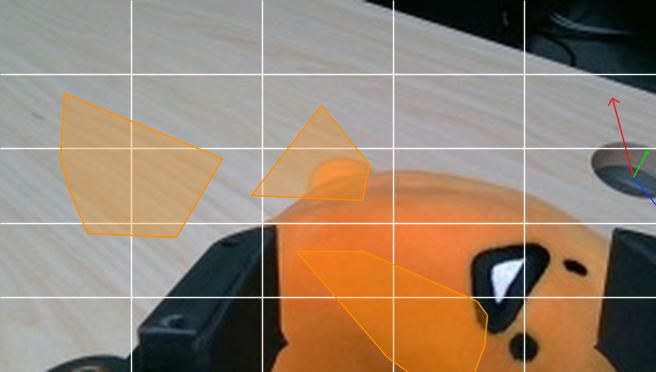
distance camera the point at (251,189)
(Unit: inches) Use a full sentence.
The estimated depth of the point at (251,189) from the camera is 12 in.
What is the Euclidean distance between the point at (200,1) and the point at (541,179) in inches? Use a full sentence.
distance from the point at (200,1) to the point at (541,179) is roughly 13 in
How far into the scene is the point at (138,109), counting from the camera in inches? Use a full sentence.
The point at (138,109) sits 15 in from the camera.
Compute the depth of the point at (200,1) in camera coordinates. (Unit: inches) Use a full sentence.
From where the picture was taken, the point at (200,1) is about 20 in away.
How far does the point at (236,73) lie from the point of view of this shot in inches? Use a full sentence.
The point at (236,73) has a depth from the camera of 16 in.
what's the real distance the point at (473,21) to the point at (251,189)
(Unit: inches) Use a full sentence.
The vector from the point at (473,21) to the point at (251,189) has a length of 54 in.
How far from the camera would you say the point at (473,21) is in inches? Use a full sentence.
From where the picture was taken, the point at (473,21) is about 61 in away.
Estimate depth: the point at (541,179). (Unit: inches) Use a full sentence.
The depth at the point at (541,179) is 12 in.
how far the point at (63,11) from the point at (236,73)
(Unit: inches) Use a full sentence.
The point at (63,11) and the point at (236,73) are 8 in apart.
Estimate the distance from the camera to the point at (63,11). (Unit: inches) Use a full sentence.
Along the camera's viewing axis, the point at (63,11) is 20 in out.
